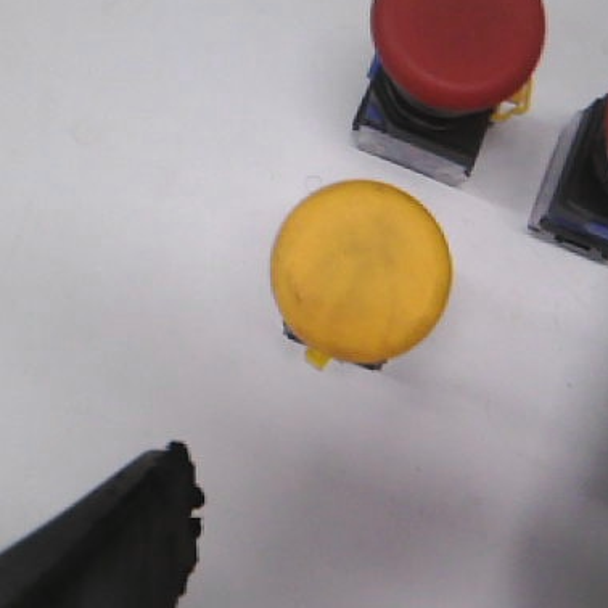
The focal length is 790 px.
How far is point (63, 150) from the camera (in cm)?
23.3
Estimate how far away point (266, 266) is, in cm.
23.6
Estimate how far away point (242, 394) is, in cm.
23.2
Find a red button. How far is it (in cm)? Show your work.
Pixel: (459, 29)
Opposite edges: (373, 38), (542, 38)
Size in pixels = 542 - 373 = 169 px
Actual size: about 3.7 cm
Depth = focal length * actual size / size in pixels = 790 * 3.7 / 169 = 17.3 cm
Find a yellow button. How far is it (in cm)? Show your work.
Pixel: (362, 266)
Opposite edges: (359, 180), (364, 362)
Size in pixels = sqrt((364 - 359)^2 + (362 - 180)^2) = 182 px
Actual size: about 3.8 cm
Depth = focal length * actual size / size in pixels = 790 * 3.8 / 182 = 16.5 cm
